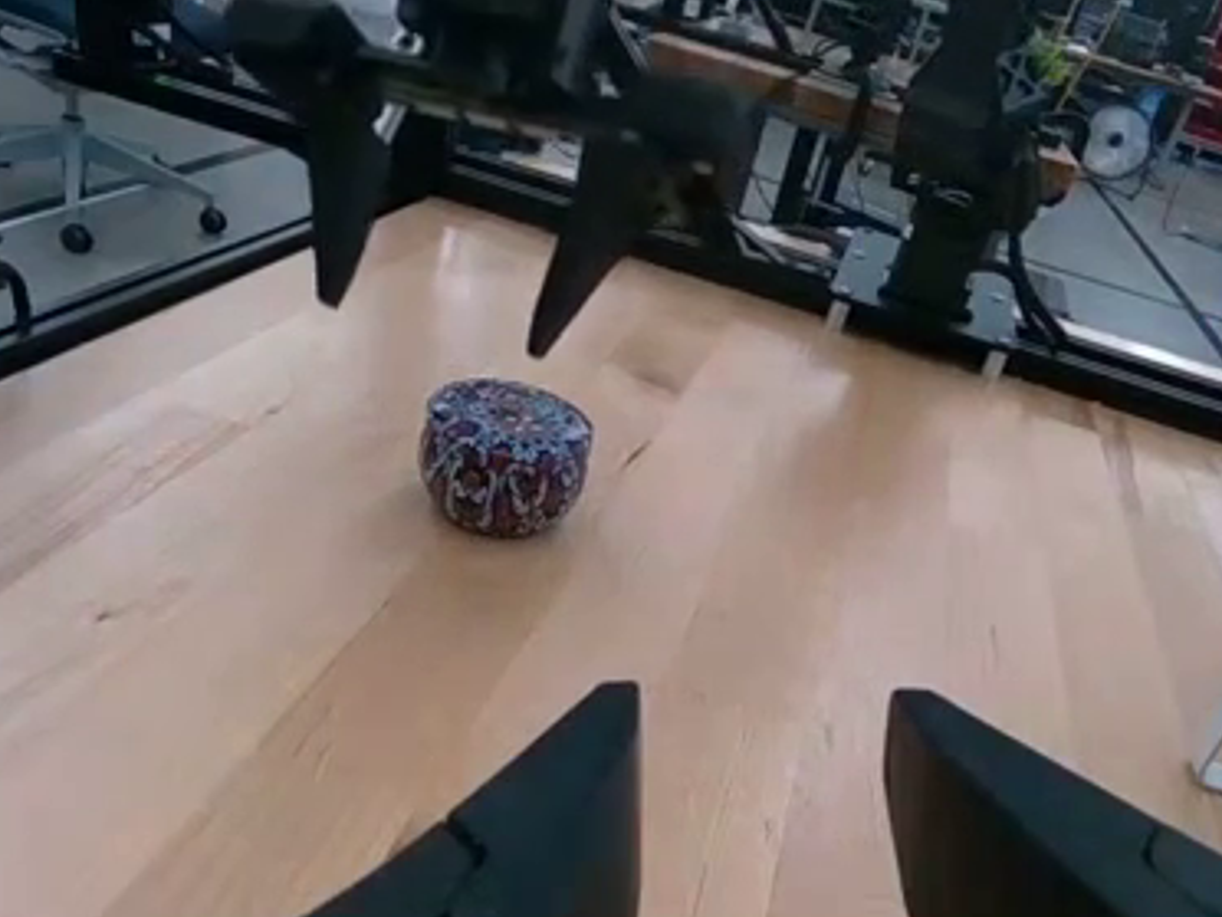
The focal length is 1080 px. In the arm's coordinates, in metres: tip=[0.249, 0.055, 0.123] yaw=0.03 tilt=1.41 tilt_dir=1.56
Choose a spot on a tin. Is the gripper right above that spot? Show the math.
Tin: pixel (507, 455)
Spot straight below the gripper: below the picture
Offset right in the picture ≈ -0.046 m
Offset up in the picture ≈ 0.252 m
Picture right, in the arm's axes = (cos(yaw), sin(yaw)) = (cos(0.03), sin(0.03)) = (1.000, 0.030)
Picture up, in the arm's axes = (-sin(yaw), cos(yaw)) = (-0.030, 1.000)
Move = offset right × picture right + offset up × picture up = -0.046 × (1.000, 0.030) + 0.252 × (-0.030, 1.000) = (-0.054, 0.251) m
Target = tip + move = (0.249, 0.055) + (-0.054, 0.251) = (0.195, 0.306) m
Length of the move = √((-0.054)² + 0.251²) = 0.257 m
Lined up (within 0.02 m)? 0.257 ≥ 0.02, so no
